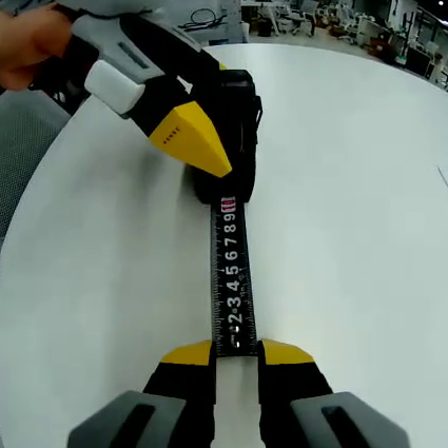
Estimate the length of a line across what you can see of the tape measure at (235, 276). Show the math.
Actual span ≈ 2.2 cm
Opposite edges: (212, 278), (249, 275)
Span in pixels = √((249 - 212)² + (278 - 275)²) = 37 px
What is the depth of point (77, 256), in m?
0.152
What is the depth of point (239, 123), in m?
0.119
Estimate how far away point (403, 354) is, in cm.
11.0
